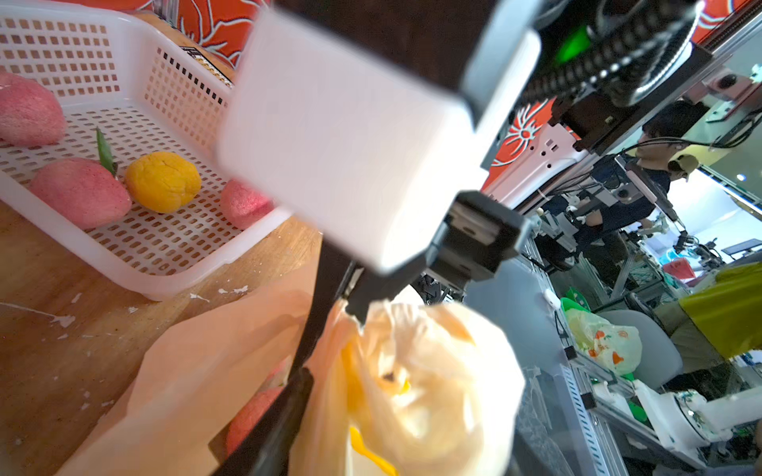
Q1. Which direction, right or left, do you sweep the pink fuzzy peach at x=72, y=184 to get it farther from the gripper, as the camera sees it?
A1. Left

Q2. From the camera's view, which side of the gripper is the yellow fruit at x=162, y=179 on, left or right?
A2. Left

Q3. If this photo were flipped vertically, would the yellow fruit at x=162, y=179 appear on the left or right side of the gripper?
A3. Left

